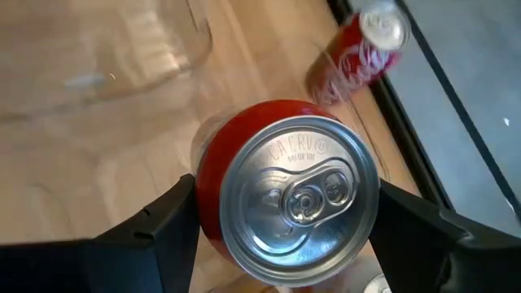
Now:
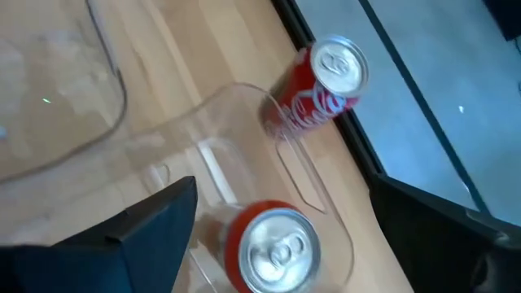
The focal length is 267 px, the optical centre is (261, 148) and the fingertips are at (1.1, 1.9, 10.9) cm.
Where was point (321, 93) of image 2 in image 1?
[367, 48]
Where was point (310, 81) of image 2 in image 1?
[357, 38]
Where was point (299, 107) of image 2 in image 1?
[346, 64]
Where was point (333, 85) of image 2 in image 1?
[378, 41]
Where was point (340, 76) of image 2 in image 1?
[384, 33]
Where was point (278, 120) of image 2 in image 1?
[323, 83]
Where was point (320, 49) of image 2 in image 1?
[367, 11]
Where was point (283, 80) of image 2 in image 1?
[331, 46]
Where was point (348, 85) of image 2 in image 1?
[391, 42]
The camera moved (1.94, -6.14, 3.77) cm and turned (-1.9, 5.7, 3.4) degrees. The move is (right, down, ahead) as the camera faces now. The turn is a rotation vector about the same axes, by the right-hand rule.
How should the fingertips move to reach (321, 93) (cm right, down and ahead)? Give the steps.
Match in image 1: (367, 48)
Lens distortion: small
With the camera's turn undone = (367, 48) rotated by (1.9, -5.7, -3.4) degrees = (332, 36)
Parallax in y = 36 − 93 = -57 px
Pixels from centre = 36 − 148 = -112 px
Depth = (focal length × move down − pixels from centre × move ahead) / parallax = (267 × (-6.14) − (-112) × 3.77) / (-57) = (-1639.38 − (-422.24)) / (-57) = -1217.14 / (-57) = 21.4 cm
Right of the camera = (x − centre x) × depth / focal length = (321 − 261) × 21.4 / 267 = 4.8 cm
Down from the camera = (y − centre y) × depth / focal length = (93 − 148) × 21.4 / 267 = -4.4 cm
From the fingertips = (right, down, depth) − fingertips = (4.8, -4.4, 21.4) − (1.1, 1.9, 10.9) = (3.7, -6.3, 10.5) cm
Is that point where the fingertips would close? no
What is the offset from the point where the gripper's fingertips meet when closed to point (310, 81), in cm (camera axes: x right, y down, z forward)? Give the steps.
Match in image 1: (357, 38)
Lens distortion: small
With the camera's turn undone = (357, 38) rotated by (1.9, -5.7, -3.4) degrees = (322, 26)
Parallax in y = 26 − 81 = -55 px
Pixels from centre = 26 − 148 = -122 px
Depth = (focal length × move down − pixels from centre × move ahead) / parallax = (267 × (-6.14) − (-122) × 3.77) / (-55) = (-1639.38 − (-459.94)) / (-55) = -1179.44 / (-55) = 21.4 cm
Right of the camera = (x − centre x) × depth / focal length = (310 − 261) × 21.4 / 267 = 3.9 cm
Down from the camera = (y − centre y) × depth / focal length = (81 − 148) × 21.4 / 267 = -5.4 cm
From the fingertips = (right, down, depth) − fingertips = (3.9, -5.4, 21.4) − (1.1, 1.9, 10.9) = (2.8, -7.3, 10.5) cm
Is that point where the fingertips would close? no
